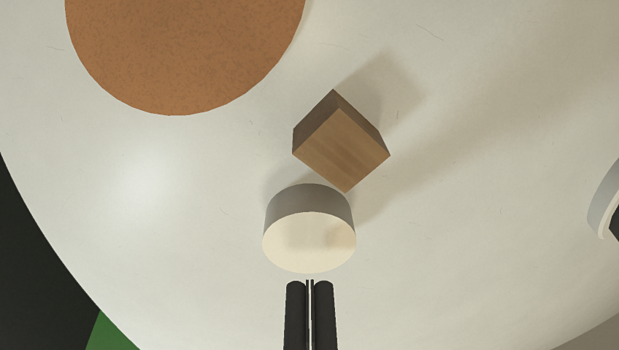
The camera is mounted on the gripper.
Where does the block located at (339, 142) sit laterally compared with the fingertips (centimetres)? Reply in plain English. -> My estimate is 1.0 centimeters to the right.
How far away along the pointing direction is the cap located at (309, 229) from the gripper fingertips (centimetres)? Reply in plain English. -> 1.8 centimeters.
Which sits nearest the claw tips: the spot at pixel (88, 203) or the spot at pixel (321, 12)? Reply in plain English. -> Closer one's the spot at pixel (321, 12).
